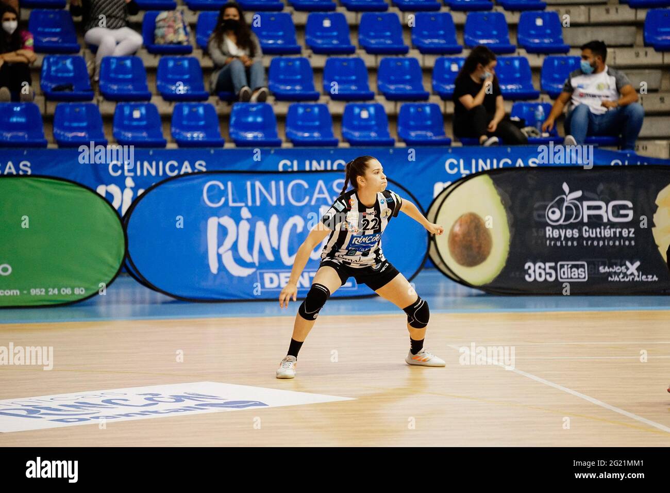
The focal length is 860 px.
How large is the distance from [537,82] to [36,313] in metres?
9.42

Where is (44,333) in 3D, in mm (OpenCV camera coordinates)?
(-2570, 769, 7590)

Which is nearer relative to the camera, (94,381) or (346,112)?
(94,381)

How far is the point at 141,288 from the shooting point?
37.3 feet

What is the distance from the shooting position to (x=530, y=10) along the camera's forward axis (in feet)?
49.8

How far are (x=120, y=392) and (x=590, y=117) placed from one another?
30.6ft

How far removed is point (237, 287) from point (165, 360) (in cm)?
335

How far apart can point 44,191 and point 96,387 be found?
453cm

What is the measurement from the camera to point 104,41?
1276 centimetres

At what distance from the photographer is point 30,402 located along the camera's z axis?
4.79 meters

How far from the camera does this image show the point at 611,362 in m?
5.90

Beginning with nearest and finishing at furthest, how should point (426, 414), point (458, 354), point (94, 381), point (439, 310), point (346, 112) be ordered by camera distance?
point (426, 414)
point (94, 381)
point (458, 354)
point (439, 310)
point (346, 112)

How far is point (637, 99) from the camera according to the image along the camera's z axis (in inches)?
493

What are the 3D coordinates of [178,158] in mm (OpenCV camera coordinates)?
(-1932, -1092, 10594)

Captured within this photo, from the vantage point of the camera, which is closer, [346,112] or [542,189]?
[542,189]

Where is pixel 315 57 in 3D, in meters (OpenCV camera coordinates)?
(-0.32, -3.11, 14.13)

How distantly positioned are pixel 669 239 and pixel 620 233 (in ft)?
1.76

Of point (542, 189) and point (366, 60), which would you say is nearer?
point (542, 189)

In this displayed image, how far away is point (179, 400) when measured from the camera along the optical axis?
15.7ft

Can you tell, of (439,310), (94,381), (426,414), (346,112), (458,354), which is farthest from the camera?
(346,112)

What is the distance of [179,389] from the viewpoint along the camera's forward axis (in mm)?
5105

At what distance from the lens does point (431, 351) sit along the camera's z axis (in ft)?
21.2

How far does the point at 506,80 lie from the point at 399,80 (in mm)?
1739
